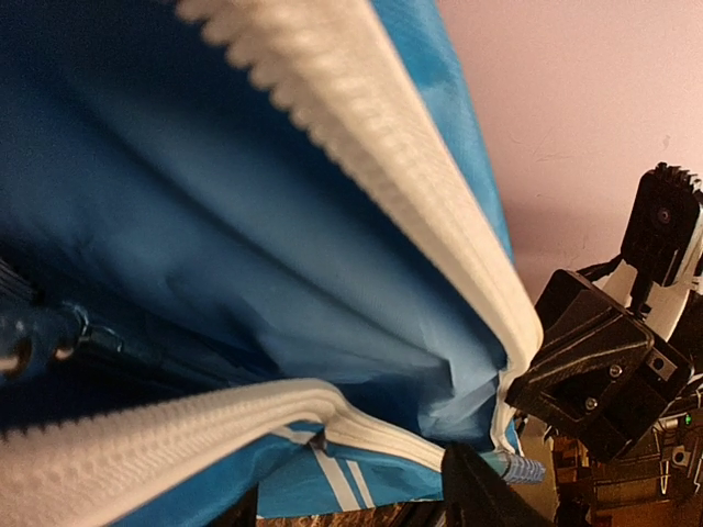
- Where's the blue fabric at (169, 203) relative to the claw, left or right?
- My answer: left.
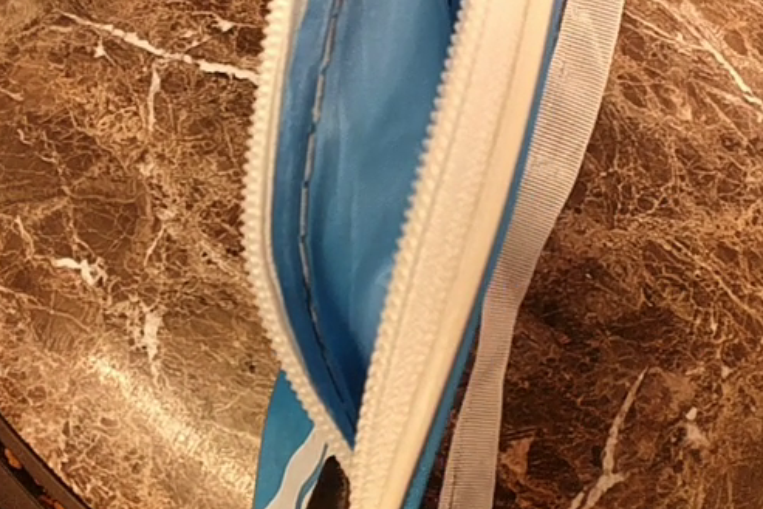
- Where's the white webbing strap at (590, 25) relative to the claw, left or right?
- My answer: right.
